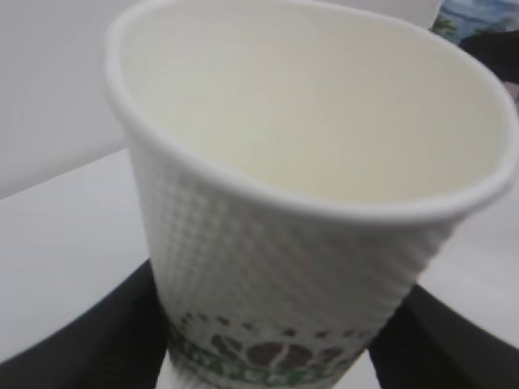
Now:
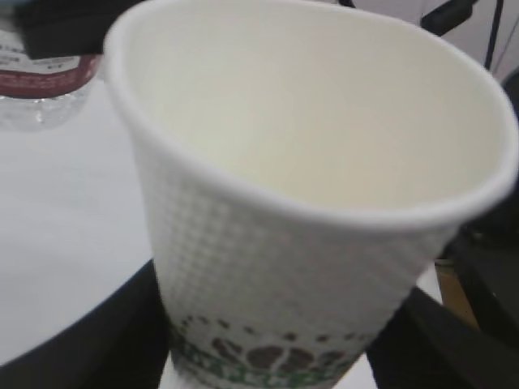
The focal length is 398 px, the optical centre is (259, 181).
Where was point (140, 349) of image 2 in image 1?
on the gripper
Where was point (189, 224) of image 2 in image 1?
moved
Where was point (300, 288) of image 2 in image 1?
moved
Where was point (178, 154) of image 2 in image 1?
moved
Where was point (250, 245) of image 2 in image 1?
moved
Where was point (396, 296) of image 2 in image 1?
on the gripper
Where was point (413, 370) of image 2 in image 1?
on the gripper
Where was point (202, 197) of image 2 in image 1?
moved
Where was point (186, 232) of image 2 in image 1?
moved
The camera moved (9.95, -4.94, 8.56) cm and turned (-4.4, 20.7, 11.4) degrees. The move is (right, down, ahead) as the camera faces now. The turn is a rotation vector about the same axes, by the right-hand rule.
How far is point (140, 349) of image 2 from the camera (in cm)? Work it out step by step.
Match in image 1: it moves with the camera, so can't triangulate
Estimated depth ~ 9.1 cm
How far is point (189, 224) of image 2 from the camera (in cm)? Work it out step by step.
Match in image 1: it moved, so can't triangulate
Estimated depth ~ 6.2 cm
